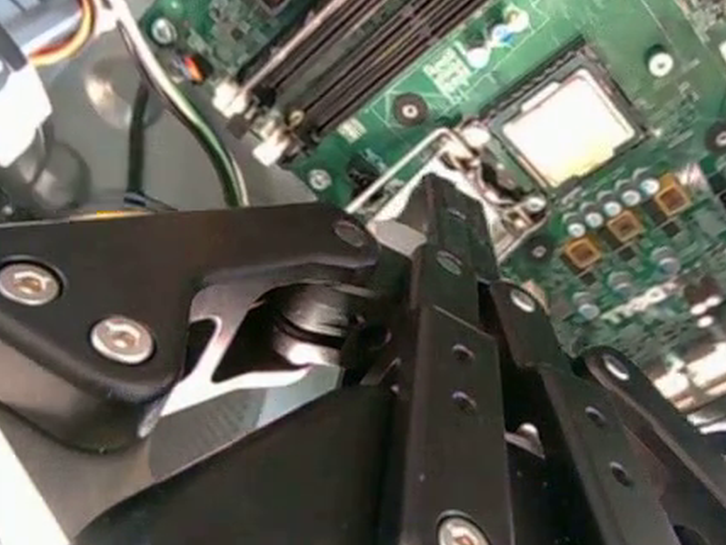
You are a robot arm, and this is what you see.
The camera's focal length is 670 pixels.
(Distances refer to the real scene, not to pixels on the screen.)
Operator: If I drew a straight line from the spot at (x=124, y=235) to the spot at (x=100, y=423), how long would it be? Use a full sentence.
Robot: Measured in 3D, the distance from the spot at (x=124, y=235) to the spot at (x=100, y=423) is 29mm.
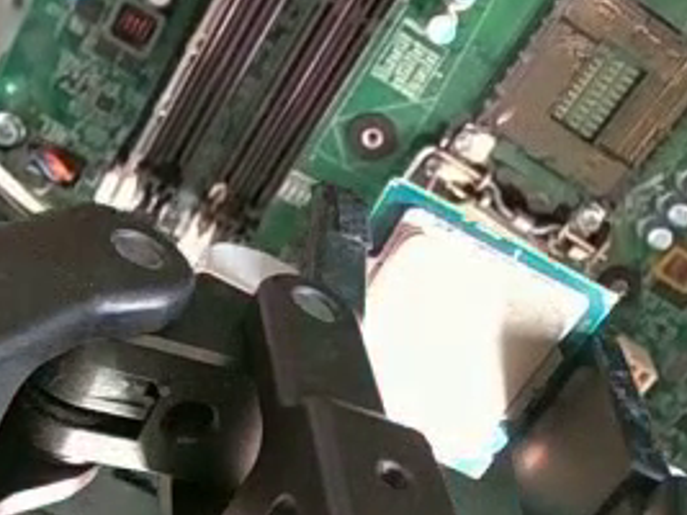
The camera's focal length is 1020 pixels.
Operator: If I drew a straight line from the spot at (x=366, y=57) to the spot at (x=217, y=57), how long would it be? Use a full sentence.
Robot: Measured in 3D, the distance from the spot at (x=366, y=57) to the spot at (x=217, y=57) is 33mm.
